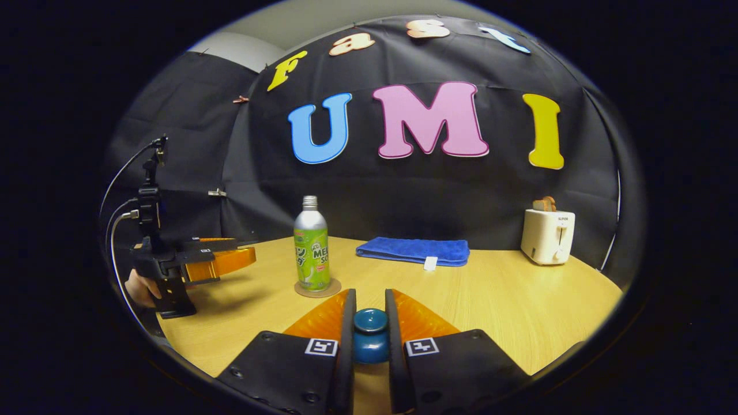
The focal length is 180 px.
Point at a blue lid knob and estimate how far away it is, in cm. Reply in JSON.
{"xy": [369, 328], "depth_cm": 8.9}
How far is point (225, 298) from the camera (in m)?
0.236
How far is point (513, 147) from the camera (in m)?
0.431
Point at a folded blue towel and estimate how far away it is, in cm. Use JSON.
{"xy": [413, 251], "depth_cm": 55.5}
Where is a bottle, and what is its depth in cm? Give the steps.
Position in the image: (311, 245)
Edges: (294, 246), (328, 244)
Size in the image = sqrt((328 - 294)^2 + (246 - 244)^2) = 34 px
True size: about 6.4 cm
Distance = focal length * true size / size in the image = 180 * 6.4 / 34 = 33.9 cm
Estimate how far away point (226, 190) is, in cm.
66.4
